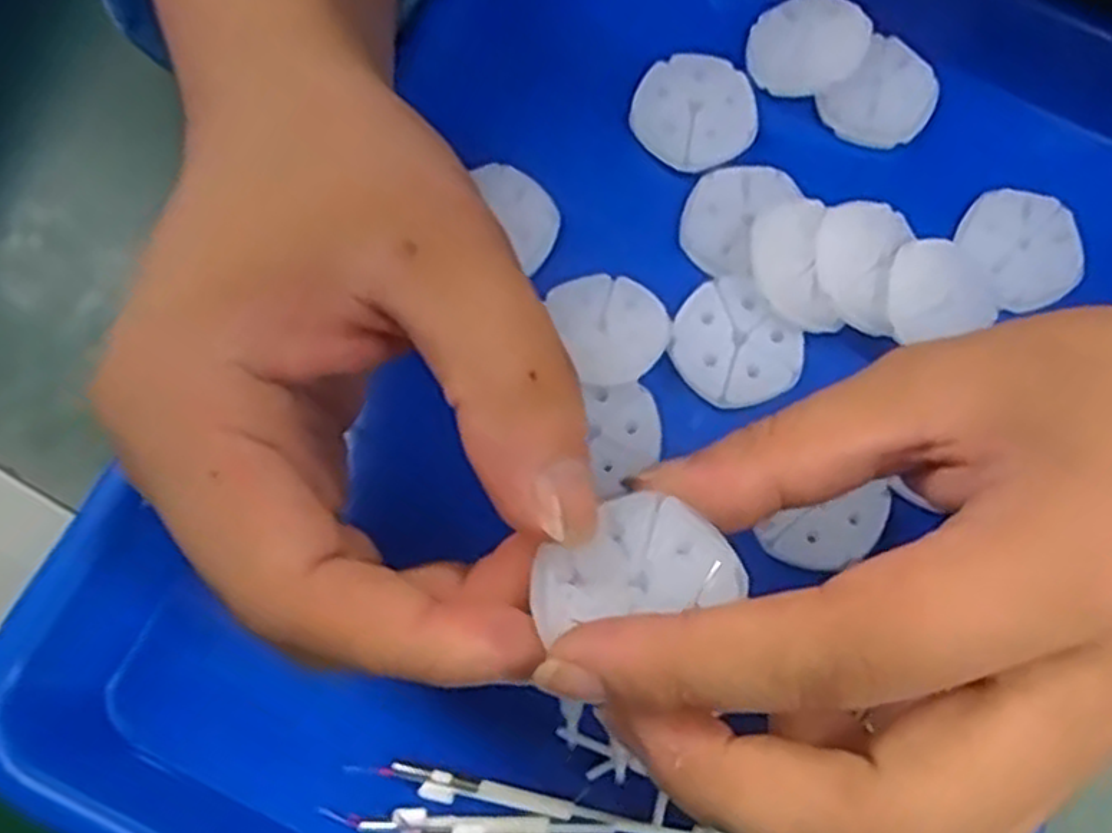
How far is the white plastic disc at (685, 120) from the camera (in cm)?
29.7
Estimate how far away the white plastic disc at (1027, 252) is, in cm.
29.0
